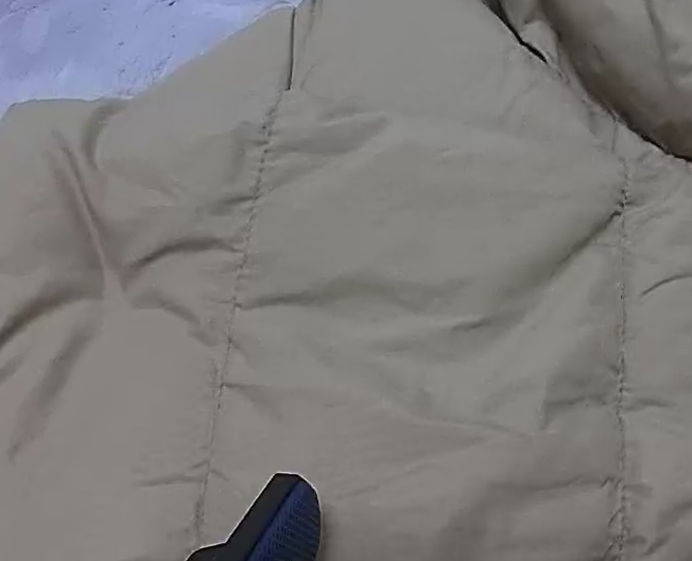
How far does point (53, 345) lie from the point of view of this shot?
That's 153 millimeters.

What's the range from the camera to point (637, 524)?
Roughly 131 millimeters from the viewpoint.

What's the extra depth of point (392, 20) beyond point (369, 272)?
38 millimeters farther.

Is the gap between the camera and point (589, 440) smaller than 60 millimeters?
No.

depth of point (38, 528)
Around 137 millimeters.

Judging from the image, how far is point (637, 524) from point (38, 528)?
It's about 140 millimeters.

Point (91, 424) closer than 300 millimeters to the lens?
Yes.

Q: distance between point (392, 20) and point (369, 272)?
My estimate is 88 millimeters.

